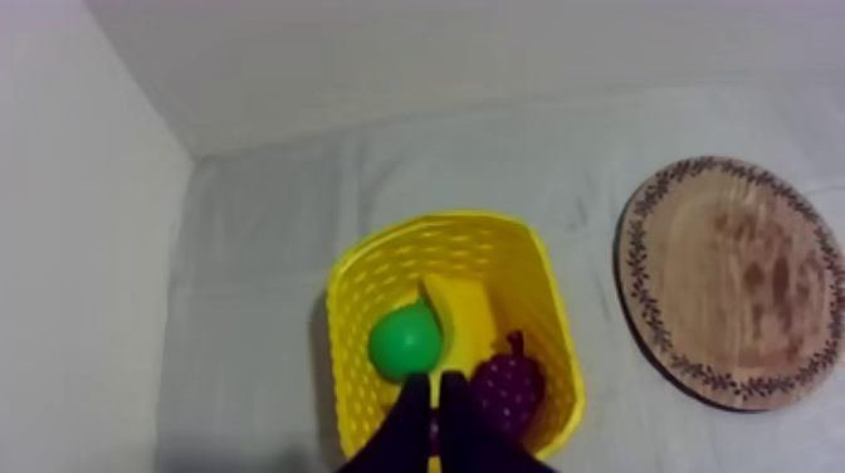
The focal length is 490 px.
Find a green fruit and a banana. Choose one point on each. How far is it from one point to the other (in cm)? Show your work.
Green fruit: pixel (406, 344), depth ≈ 42.9 cm
Banana: pixel (463, 320), depth ≈ 45.5 cm
Offset in the image plane ≈ 5.5 cm
Depth offset = 45.5 - 42.9 = 2.6 cm
Distance = sqrt(offset in the image plane^2 + depth offset^2) = sqrt(5.5^2 + 2.6^2) = 6.1 cm
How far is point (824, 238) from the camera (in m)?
0.459
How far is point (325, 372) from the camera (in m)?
0.488
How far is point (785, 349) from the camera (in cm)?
41.6
